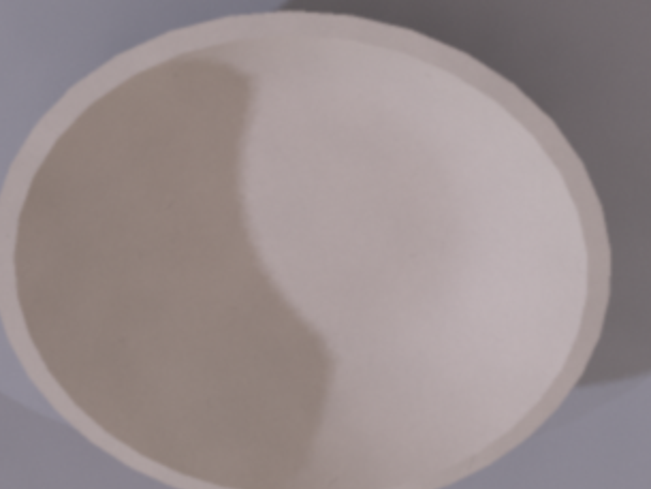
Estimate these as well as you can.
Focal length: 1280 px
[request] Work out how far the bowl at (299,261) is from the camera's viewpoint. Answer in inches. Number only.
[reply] 7.3
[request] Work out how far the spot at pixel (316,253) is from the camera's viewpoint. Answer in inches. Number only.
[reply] 7.3
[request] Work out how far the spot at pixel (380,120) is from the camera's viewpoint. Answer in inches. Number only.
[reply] 6.8
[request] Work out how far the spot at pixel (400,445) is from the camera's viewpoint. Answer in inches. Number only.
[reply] 7.5
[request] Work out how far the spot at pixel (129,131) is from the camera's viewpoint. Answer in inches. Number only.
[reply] 6.7
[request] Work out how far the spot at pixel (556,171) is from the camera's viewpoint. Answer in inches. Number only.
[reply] 6.2
